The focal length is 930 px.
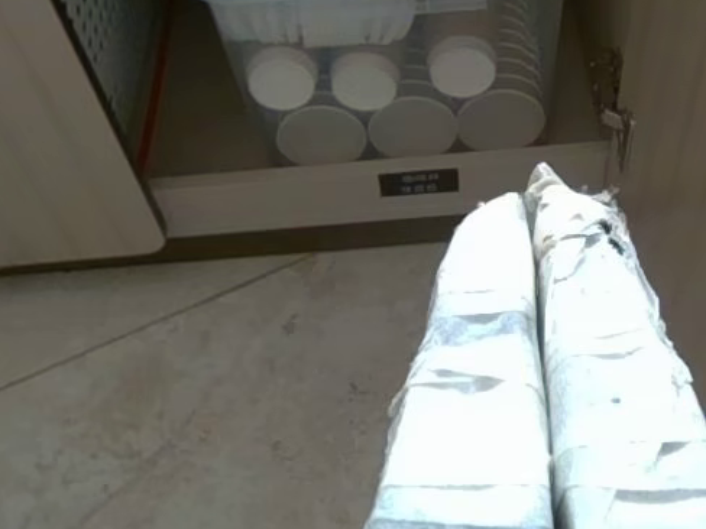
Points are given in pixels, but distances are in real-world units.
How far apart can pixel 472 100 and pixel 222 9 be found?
224 millimetres

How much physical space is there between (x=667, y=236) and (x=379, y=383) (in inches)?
11.61

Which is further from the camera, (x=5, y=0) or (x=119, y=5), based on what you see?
(x=119, y=5)

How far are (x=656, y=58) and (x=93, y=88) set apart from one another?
0.411m

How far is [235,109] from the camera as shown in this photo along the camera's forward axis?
36.88 inches

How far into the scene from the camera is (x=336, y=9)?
710 mm

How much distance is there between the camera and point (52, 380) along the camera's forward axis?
878 mm

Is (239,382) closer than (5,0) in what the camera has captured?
No

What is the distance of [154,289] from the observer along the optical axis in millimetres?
923

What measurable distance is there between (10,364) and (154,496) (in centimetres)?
20.4

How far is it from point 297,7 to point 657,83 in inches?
10.81

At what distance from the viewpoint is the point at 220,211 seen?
86.9cm

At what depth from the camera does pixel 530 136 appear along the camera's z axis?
832mm

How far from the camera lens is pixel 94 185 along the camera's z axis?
805mm

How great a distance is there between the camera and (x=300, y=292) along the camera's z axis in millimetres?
898

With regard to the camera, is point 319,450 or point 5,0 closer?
point 5,0

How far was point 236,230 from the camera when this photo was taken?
886 millimetres

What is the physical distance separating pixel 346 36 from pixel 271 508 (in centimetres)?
38.7

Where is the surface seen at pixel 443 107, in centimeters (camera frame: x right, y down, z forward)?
(8.2, -13.7, 81.0)

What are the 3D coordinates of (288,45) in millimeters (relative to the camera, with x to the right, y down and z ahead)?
(-49, -178, 765)

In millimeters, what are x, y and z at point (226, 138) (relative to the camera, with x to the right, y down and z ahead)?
(-118, -122, 916)
